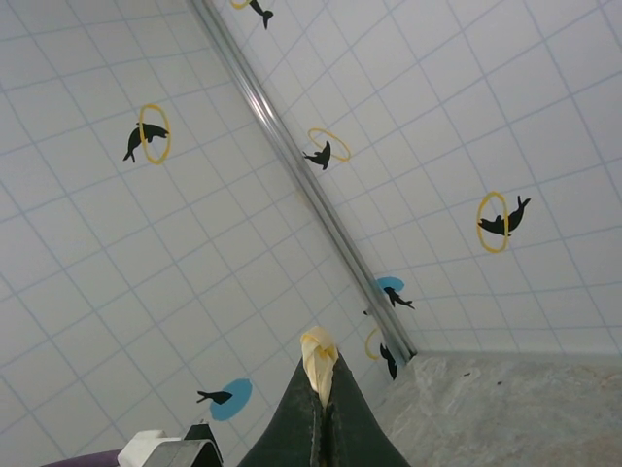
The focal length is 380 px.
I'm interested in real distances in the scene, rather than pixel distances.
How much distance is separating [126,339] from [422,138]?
0.569m

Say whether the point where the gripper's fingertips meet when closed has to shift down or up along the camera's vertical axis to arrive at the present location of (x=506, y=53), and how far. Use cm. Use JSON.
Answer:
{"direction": "up", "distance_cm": 26.5}

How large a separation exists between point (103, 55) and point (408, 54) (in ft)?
1.717

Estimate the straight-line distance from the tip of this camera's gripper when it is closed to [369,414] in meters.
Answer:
0.032

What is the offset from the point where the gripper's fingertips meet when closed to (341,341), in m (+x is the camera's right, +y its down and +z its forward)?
(0.056, 0.194, 0.720)

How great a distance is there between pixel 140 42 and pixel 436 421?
2.805 feet

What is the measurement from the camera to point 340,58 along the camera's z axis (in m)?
0.649

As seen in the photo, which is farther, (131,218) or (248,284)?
(248,284)

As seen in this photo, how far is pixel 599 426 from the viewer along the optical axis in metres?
0.466

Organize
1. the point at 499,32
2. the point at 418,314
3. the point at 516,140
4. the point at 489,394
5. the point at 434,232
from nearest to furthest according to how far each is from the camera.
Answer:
the point at 499,32
the point at 516,140
the point at 489,394
the point at 434,232
the point at 418,314

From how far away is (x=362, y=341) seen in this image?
0.847 metres

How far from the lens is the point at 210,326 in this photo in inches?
26.34

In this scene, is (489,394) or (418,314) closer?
(489,394)

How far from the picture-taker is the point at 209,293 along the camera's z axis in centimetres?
68.1

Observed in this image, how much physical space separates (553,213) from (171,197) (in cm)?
61.3

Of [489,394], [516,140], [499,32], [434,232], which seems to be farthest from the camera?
[434,232]

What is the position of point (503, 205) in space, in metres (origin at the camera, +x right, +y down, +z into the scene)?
(0.289, -0.043, 0.578)

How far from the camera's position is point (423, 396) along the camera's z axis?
69.9cm

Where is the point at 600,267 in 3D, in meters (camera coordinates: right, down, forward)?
(0.399, 0.046, 0.526)

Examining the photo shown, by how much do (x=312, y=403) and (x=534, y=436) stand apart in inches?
22.64

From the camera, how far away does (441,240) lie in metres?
0.689

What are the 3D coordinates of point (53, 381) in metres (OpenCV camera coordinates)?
(-0.367, 0.208, 0.529)

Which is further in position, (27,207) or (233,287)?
(233,287)

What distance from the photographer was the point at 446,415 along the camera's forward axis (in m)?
0.621

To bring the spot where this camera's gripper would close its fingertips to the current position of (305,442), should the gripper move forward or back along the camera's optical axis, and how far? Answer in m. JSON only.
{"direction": "back", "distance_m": 0.038}

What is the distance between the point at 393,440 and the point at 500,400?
0.615 ft

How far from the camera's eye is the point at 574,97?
0.454 metres
